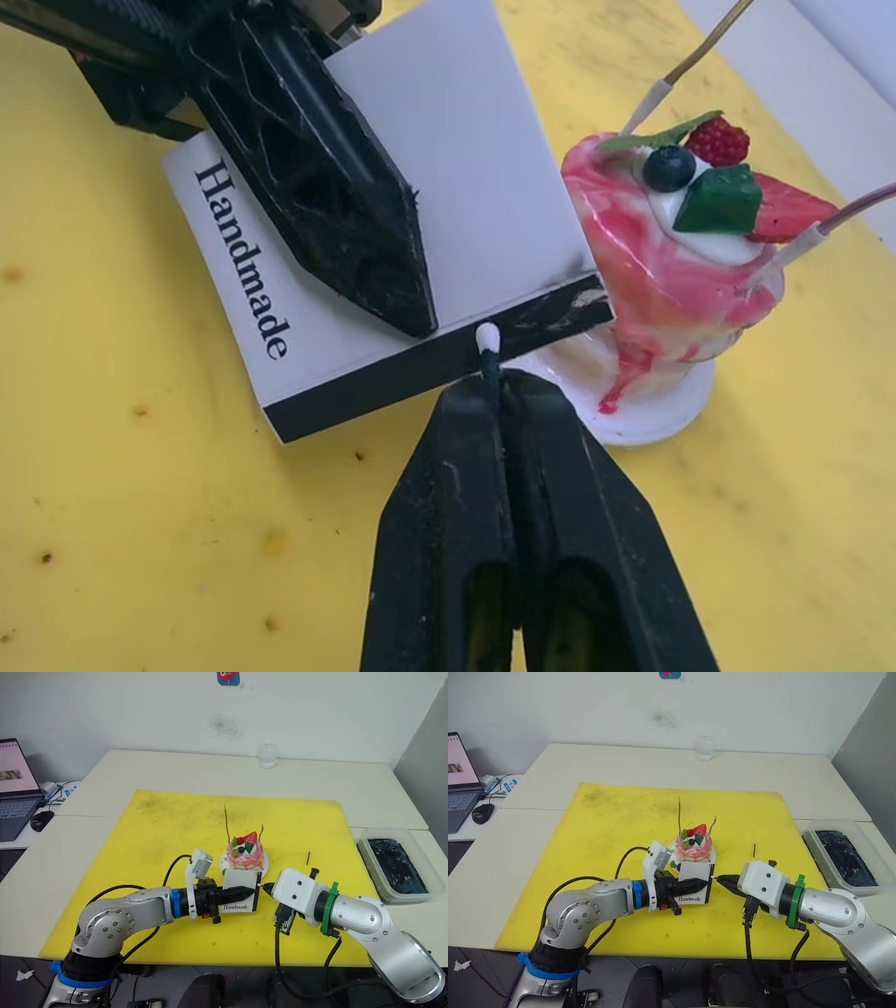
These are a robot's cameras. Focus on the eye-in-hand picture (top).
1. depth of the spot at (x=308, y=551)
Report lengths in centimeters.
The camera is 14.8 cm from the spot at (x=308, y=551).
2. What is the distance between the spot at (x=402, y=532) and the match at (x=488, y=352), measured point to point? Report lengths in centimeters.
4.7 cm or so.
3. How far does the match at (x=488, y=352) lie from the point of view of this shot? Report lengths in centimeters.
10.5 cm.
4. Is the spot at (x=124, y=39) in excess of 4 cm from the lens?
Yes
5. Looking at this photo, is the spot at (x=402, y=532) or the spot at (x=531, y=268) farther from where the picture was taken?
The spot at (x=531, y=268) is farther.
